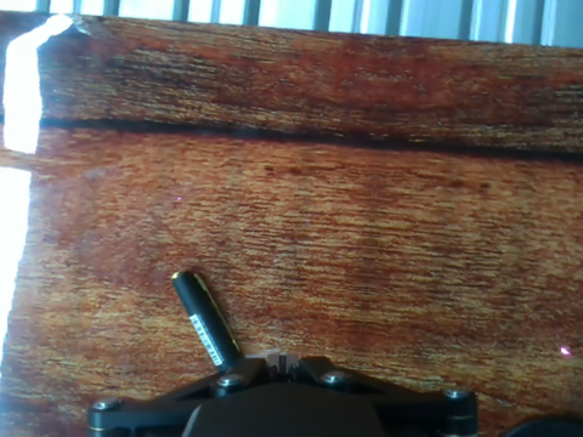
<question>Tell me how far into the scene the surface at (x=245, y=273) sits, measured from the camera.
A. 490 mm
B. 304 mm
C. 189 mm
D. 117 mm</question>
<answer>B</answer>
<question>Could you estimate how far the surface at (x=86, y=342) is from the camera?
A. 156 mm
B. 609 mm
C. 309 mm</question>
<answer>C</answer>
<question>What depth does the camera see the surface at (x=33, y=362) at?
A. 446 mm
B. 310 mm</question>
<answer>B</answer>
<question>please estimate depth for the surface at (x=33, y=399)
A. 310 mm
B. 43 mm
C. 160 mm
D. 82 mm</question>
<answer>A</answer>
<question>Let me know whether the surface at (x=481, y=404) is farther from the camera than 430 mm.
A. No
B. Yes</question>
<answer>A</answer>
